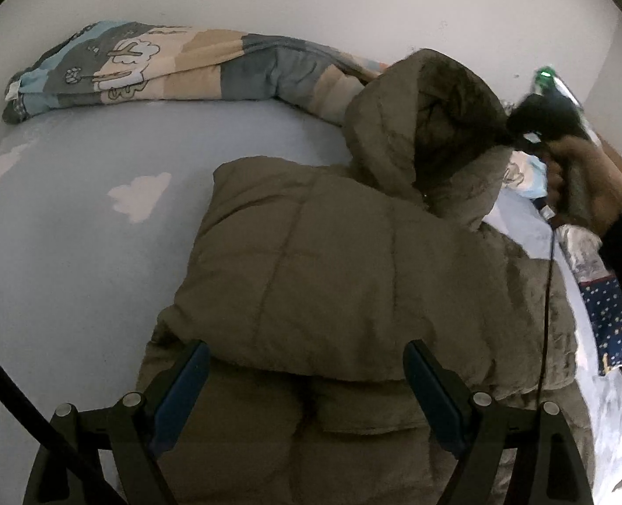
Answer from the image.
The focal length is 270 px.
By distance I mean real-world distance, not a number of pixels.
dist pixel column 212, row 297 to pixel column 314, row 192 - 4.4 in
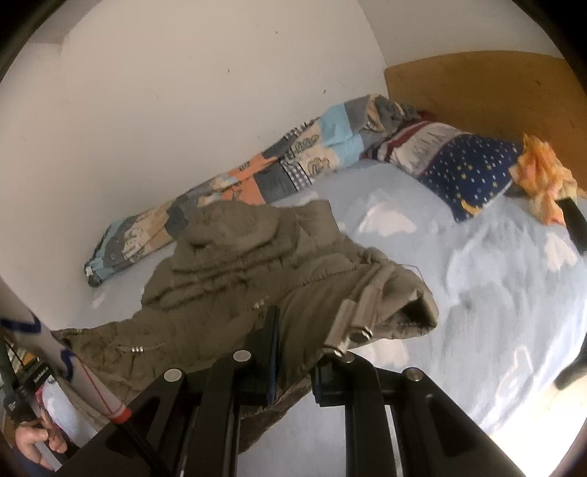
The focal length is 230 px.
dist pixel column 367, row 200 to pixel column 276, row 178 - 14.5 in
